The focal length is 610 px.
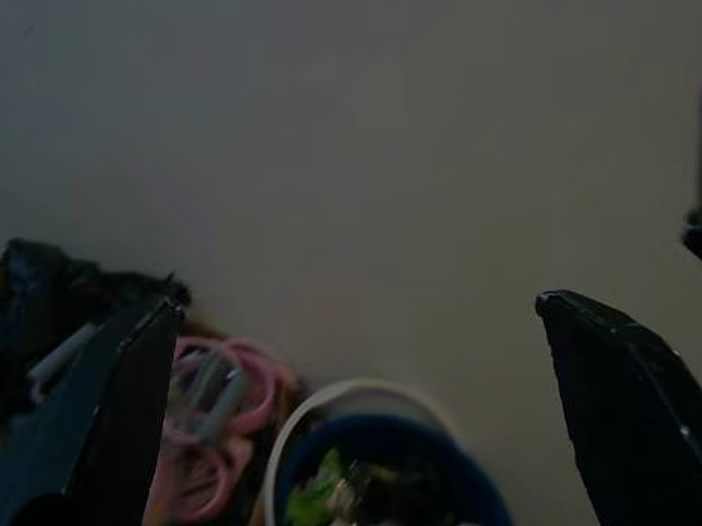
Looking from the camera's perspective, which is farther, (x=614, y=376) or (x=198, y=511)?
(x=198, y=511)

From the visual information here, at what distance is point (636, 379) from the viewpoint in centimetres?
8.3

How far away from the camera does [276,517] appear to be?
65.5cm

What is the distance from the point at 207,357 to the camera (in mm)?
764

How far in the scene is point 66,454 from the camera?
0.215 ft

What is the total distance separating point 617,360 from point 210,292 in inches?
31.69

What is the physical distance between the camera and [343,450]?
2.500ft

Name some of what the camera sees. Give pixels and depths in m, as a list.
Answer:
- bin (476,478): 0.760 m

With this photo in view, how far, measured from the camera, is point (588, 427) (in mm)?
95

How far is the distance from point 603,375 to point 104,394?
6.9 centimetres

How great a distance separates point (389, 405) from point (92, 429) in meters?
0.771

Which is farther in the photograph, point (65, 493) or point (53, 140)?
point (53, 140)

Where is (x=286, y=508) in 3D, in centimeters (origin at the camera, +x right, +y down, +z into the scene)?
(-7.1, 26.7, 67.2)

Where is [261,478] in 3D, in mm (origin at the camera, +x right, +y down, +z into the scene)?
(-104, 248, 707)

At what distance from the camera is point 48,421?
6.9 cm

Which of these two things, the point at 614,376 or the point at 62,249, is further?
the point at 62,249

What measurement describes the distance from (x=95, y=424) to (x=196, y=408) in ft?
2.242

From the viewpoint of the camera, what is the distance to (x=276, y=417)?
759 millimetres
